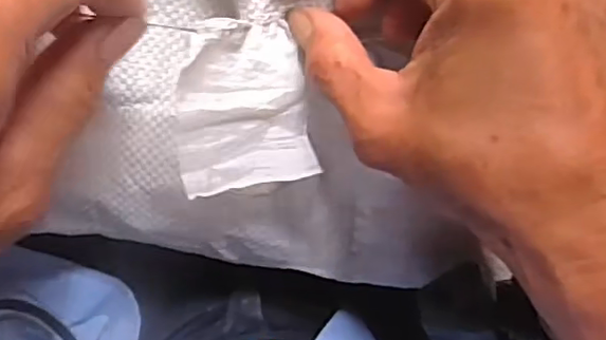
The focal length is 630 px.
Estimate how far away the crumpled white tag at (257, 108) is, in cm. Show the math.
Edge pixels: (247, 20), (247, 188)
Actual span ~ 6.5 cm
Span in pixels = 188 - 20 = 168 px
Depth = focal length * actual span / span in pixels = 630 * 6.5 / 168 = 24.4 cm
